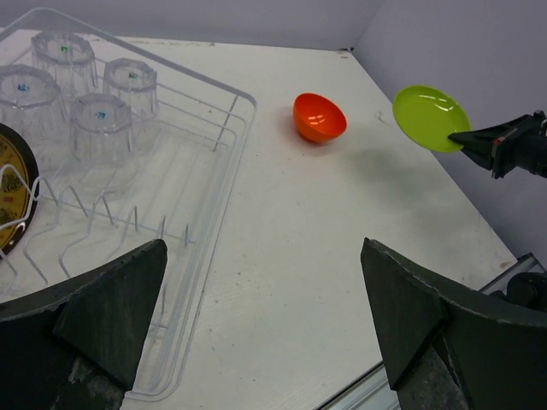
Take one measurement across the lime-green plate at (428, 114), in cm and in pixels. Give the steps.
Physical size ≈ 13.2 cm
Edge pixels: (394, 100), (458, 132)
Apparent size = √((458 - 394)² + (132 - 100)²) = 72 px
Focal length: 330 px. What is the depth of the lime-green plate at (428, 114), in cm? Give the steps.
Depth = focal length × physical size / apparent size = 330 × 13.2 / 72 = 60.5 cm
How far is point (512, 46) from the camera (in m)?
0.699
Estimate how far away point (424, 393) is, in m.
0.088
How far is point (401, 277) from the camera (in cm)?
10.3
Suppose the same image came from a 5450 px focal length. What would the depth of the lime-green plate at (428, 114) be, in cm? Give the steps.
Depth = focal length × physical size / apparent size = 5450 × 13.2 / 72 = 999.2 cm
